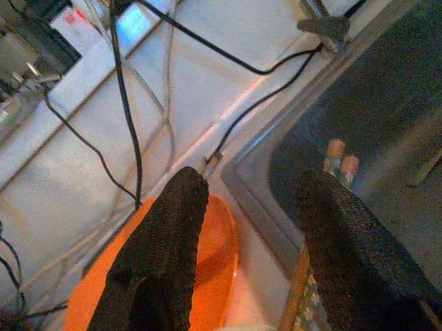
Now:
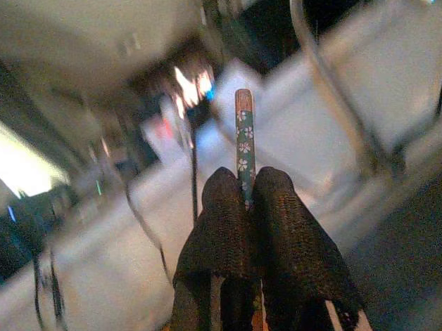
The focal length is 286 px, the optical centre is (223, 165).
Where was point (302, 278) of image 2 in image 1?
on the gripper
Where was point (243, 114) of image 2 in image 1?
moved
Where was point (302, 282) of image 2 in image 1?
on the gripper
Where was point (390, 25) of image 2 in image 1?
out of view
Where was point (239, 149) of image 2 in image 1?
moved
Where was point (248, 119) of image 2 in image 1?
moved
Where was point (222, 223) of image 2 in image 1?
on the gripper
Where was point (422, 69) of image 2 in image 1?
out of view
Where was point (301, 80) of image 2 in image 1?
out of view
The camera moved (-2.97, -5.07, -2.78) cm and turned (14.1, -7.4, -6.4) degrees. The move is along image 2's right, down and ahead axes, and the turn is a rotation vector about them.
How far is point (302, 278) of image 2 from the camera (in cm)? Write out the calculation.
Match in image 1: it moves with the camera, so can't triangulate
Estimated depth ≈ 5.8 cm
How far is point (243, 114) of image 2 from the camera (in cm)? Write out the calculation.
Match in image 1: it moved, so can't triangulate
Estimated depth ≈ 11.3 cm
